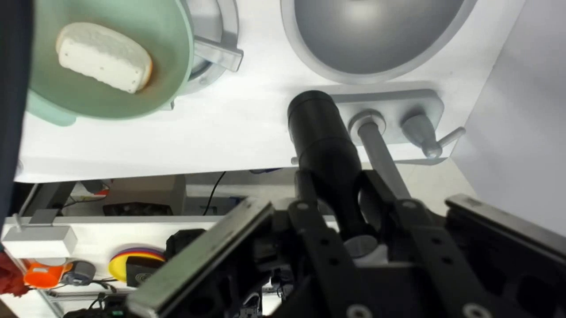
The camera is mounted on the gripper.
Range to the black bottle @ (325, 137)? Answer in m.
0.175 m
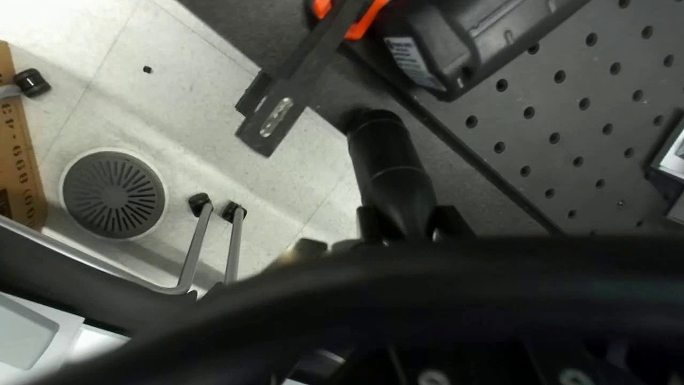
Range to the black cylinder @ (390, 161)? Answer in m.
0.176 m
